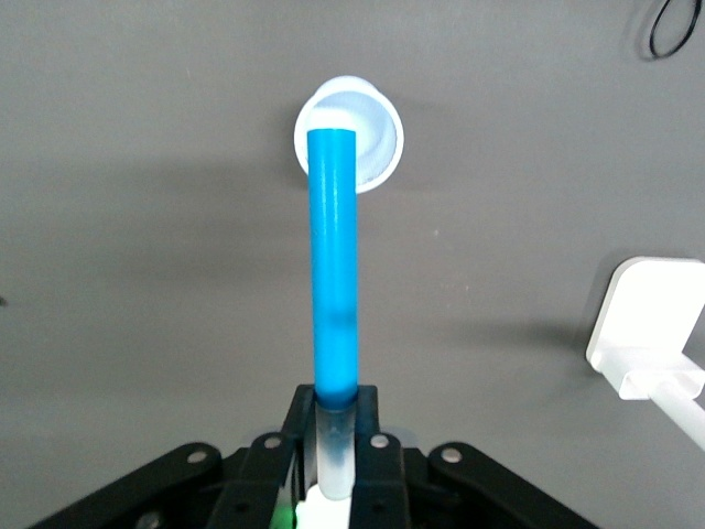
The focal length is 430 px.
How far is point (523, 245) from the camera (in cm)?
50.9
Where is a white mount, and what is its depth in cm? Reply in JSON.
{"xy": [644, 336], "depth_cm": 55.0}
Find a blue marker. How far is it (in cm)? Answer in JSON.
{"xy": [334, 276], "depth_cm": 13.4}
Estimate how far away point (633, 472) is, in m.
0.70
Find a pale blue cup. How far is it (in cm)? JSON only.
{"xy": [375, 137], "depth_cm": 42.8}
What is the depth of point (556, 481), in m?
0.70
